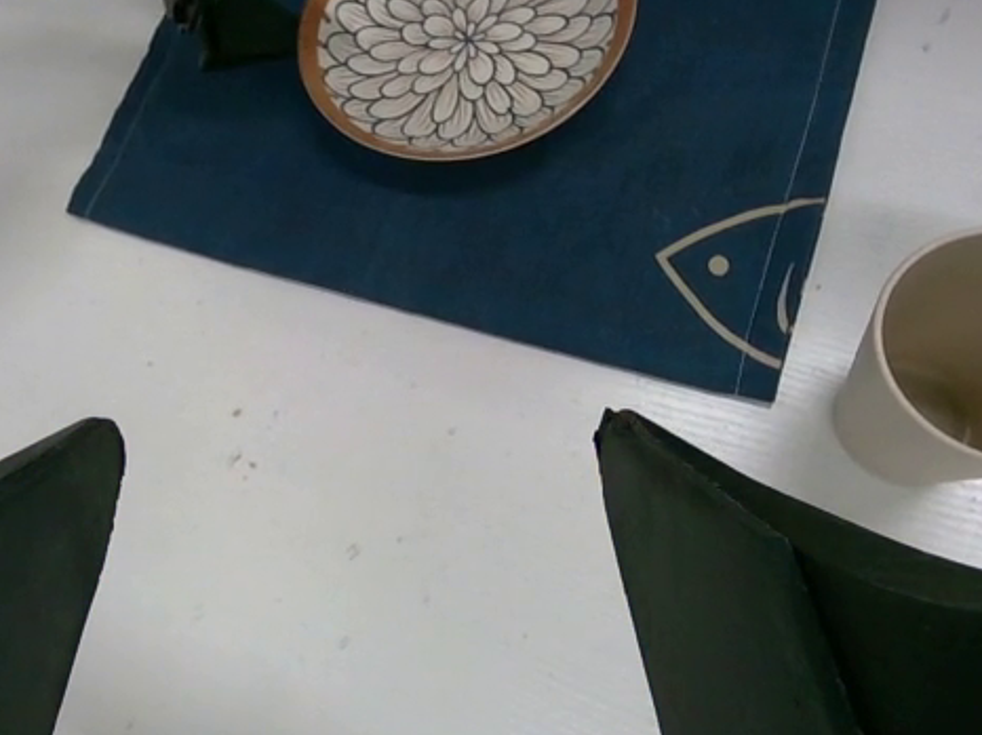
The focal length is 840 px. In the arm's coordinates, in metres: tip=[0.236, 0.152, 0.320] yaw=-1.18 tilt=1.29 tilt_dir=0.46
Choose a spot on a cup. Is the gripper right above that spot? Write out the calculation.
Cup: pixel (947, 396)
Where the gripper would land: (539, 589)
Offset right in the image ≈ 0.199 m
Offset up in the image ≈ 0.078 m
Image right, in the arm's axes = (cos(yaw), sin(yaw)) = (cos(-1.18), sin(-1.18)) = (0.381, -0.925)
Image up, in the arm's axes = (-sin(yaw), cos(yaw)) = (0.925, 0.381)
Move = offset right × image right + offset up × image up = 0.199 × (0.381, -0.925) + 0.078 × (0.925, 0.381) = (0.148, -0.154) m
Target = tip + move = (0.236, 0.152) + (0.148, -0.154) = (0.384, -0.002) m
Length of the move = √(0.148² + (-0.154)²) = 0.214 m
Lined up (within 0.02 m)? 0.214 ≥ 0.02, so no
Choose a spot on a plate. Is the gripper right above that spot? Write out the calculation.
Plate: pixel (483, 28)
Where the gripper would land: (539, 589)
Offset right in the image ≈ -0.004 m
Offset up in the image ≈ 0.335 m
Image right, in the arm's axes = (cos(yaw), sin(yaw)) = (cos(-1.18), sin(-1.18)) = (0.381, -0.925)
Image up, in the arm's axes = (-sin(yaw), cos(yaw)) = (0.925, 0.381)
Move = offset right × image right + offset up × image up = -0.004 × (0.381, -0.925) + 0.335 × (0.925, 0.381) = (0.308, 0.131) m
Target = tip + move = (0.236, 0.152) + (0.308, 0.131) = (0.544, 0.283) m
Length of the move = √(0.308² + 0.131²) = 0.335 m
Lined up (within 0.02 m)? 0.335 ≥ 0.02, so no
